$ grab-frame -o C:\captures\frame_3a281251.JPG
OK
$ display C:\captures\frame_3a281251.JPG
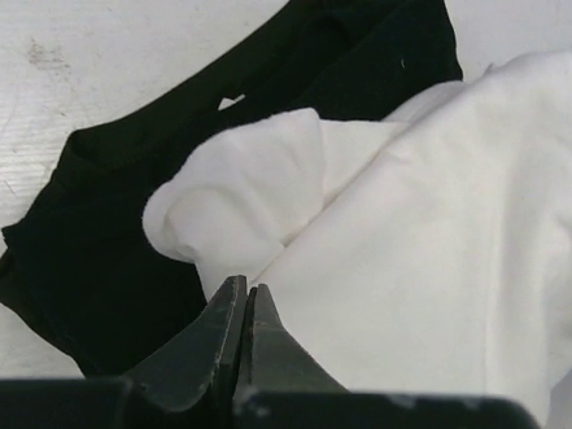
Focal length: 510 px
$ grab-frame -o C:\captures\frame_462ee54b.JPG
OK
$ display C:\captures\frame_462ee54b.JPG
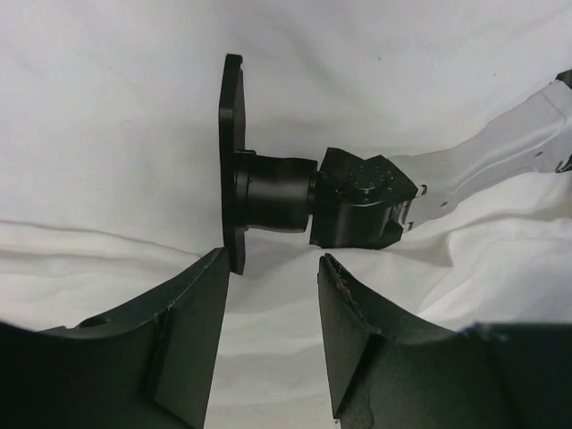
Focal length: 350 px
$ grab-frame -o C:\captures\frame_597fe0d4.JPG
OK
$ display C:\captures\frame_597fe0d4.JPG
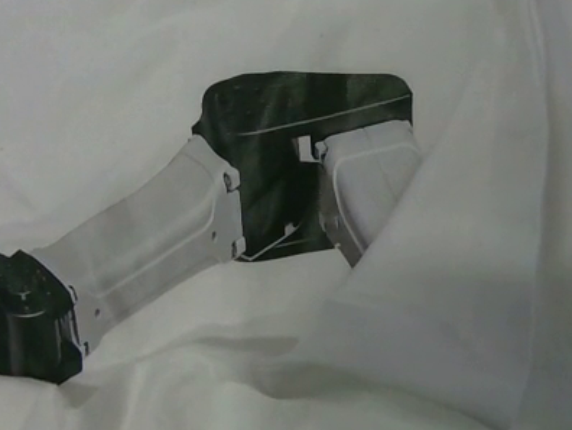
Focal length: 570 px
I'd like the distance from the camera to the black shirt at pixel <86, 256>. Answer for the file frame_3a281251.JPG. 22.0cm
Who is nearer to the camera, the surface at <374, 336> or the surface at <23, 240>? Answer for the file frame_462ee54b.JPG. the surface at <374, 336>
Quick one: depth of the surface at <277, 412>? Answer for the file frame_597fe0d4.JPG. 18.8cm
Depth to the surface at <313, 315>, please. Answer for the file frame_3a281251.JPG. 22.6cm
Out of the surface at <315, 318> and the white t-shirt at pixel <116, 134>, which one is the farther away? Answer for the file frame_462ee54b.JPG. the surface at <315, 318>
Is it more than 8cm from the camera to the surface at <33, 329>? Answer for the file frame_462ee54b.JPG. yes
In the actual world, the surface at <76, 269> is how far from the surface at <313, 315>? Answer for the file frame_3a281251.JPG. 10.7cm
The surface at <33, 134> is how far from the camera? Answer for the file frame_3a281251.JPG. 24.6cm
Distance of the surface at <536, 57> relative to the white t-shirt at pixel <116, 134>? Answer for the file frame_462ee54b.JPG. 18.8cm
